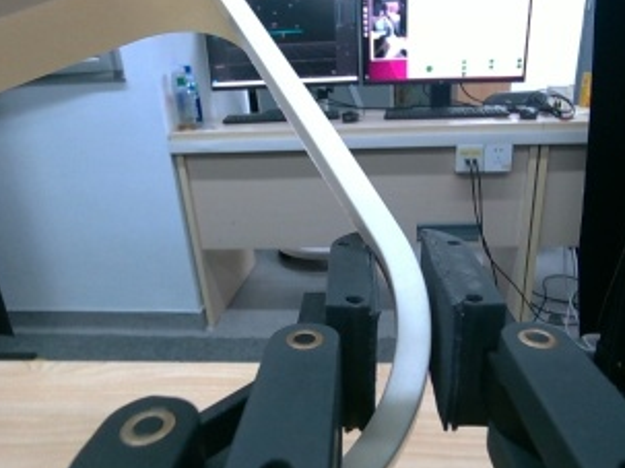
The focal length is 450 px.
<question>Can you tell how far point [118, 310] is from the camera (feet)?</question>
<answer>5.9</answer>
<question>Can you tell how far point [609, 266] is from the camera (feet)?</question>
<answer>3.6</answer>
<question>Can you tell how far point [539, 153] is from the camera (feet)?</question>
<answer>4.3</answer>
<question>Can you tell how far point [423, 104] is from the camera (feet)?</question>
<answer>6.6</answer>
<question>Can you tell how far point [341, 71] is from the camera (feet)?</question>
<answer>5.6</answer>
<question>Can you tell how far point [473, 17] is from the camera (feet)?</question>
<answer>5.0</answer>
